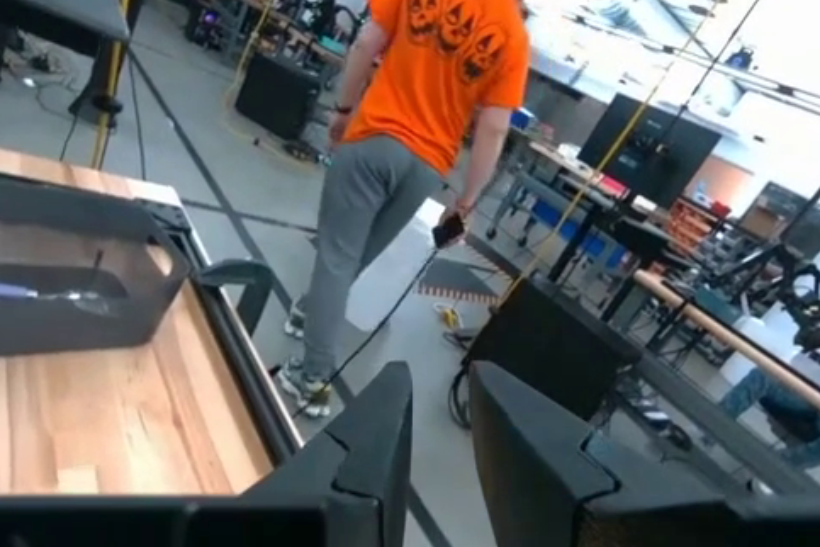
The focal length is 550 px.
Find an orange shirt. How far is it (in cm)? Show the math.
Position in the image: (454, 68)
Endpoints: (383, 61), (523, 86)
Apparent span = sqrt((523 - 383)**2 + (86 - 61)**2) = 142 px
Real span ~ 39.1 cm
Distance = focal length * real span / apparent span = 550 * 39.1 / 142 = 151.4 cm
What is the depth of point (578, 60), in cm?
468.0
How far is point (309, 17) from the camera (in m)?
4.910
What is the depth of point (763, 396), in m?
2.280
